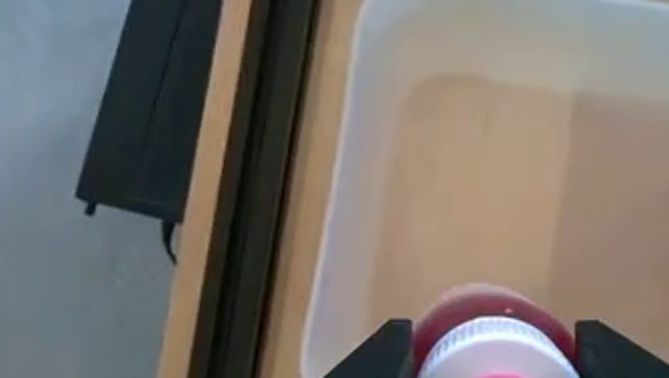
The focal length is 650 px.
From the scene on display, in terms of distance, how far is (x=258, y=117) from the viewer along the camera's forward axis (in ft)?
0.769

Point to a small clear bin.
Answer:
[384, 131]

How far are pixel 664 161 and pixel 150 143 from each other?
49.5 centimetres

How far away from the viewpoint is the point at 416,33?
24.4cm

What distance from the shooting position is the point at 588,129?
0.753ft

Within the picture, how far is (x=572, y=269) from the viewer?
8.80 inches

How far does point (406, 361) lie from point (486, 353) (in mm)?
11

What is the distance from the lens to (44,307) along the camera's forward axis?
3.765 ft

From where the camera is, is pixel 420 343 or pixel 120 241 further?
pixel 120 241

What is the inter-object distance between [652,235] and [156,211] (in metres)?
0.488

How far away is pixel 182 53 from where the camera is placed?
63.4 cm

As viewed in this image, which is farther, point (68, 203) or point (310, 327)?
point (68, 203)

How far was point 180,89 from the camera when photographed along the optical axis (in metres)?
0.629

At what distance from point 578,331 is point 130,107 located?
0.591 meters

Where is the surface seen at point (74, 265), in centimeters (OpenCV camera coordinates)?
(-43.0, 13.0, 115.0)

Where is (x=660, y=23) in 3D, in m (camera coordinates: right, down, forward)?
(0.121, -0.062, 0.231)

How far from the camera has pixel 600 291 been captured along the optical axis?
221 mm

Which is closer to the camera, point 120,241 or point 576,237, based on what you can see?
point 576,237
